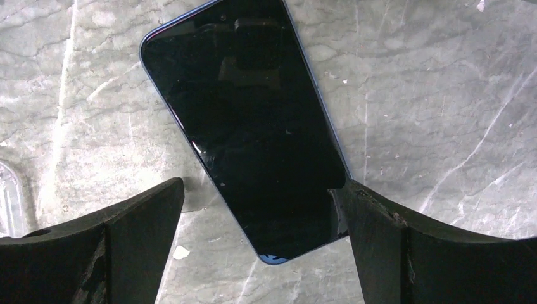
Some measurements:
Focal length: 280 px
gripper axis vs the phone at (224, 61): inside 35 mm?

nope

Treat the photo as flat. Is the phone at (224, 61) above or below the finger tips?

In the photo, the phone at (224, 61) is above the finger tips.

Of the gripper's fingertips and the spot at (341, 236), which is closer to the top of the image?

The gripper's fingertips are nearer the top of the image than the spot at (341, 236).

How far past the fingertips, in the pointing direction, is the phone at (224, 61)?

Around 0.039 m to go.

